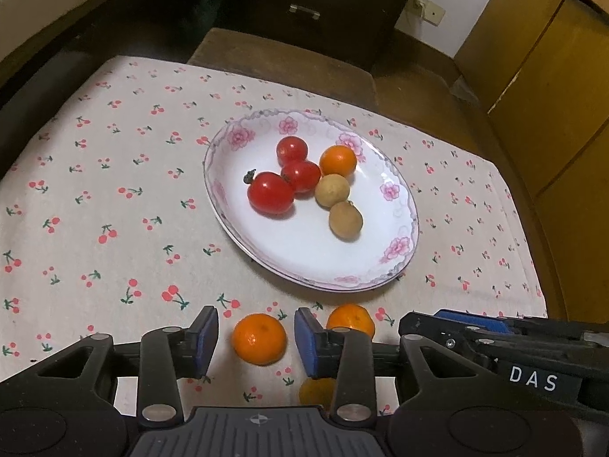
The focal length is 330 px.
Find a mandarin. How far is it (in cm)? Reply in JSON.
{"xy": [258, 340], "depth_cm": 19.2}
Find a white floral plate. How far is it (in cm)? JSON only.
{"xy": [297, 246], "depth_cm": 25.2}
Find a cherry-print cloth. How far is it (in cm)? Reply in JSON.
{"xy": [100, 232], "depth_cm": 22.2}
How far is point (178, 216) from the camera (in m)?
0.247
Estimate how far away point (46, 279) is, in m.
0.192
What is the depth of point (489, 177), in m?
0.389
